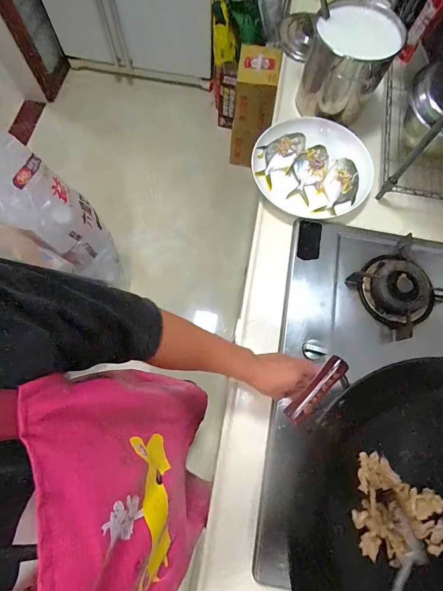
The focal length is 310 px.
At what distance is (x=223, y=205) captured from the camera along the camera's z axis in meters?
2.087

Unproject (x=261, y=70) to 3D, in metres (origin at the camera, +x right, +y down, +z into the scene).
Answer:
(0.165, -0.923, 1.234)

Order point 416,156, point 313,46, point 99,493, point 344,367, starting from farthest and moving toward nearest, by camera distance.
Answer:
point 313,46 > point 416,156 > point 344,367 > point 99,493

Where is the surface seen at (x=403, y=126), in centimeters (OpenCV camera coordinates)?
(44.3, -41.1, 73.8)

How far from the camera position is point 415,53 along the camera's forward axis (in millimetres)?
741

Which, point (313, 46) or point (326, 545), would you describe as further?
point (313, 46)

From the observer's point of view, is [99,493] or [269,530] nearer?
[99,493]

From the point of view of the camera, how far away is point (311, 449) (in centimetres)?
56.9

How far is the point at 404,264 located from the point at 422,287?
58 mm

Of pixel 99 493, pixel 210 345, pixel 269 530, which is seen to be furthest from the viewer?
pixel 269 530

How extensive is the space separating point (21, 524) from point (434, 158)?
90.3 cm

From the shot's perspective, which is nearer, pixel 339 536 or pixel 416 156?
pixel 339 536

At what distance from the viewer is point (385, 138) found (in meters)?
0.791

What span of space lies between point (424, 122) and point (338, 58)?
244 mm

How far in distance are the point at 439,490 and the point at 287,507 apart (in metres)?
0.249

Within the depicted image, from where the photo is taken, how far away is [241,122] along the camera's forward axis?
1519 mm

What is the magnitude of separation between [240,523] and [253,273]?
0.481 meters

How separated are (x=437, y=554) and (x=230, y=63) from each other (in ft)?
6.527

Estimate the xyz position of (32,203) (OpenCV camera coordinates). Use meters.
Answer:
(-0.625, -0.306, 1.007)

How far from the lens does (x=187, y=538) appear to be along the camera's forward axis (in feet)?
1.512

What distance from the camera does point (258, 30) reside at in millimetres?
1572

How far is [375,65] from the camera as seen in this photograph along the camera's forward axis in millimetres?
683

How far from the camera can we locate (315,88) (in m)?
0.779
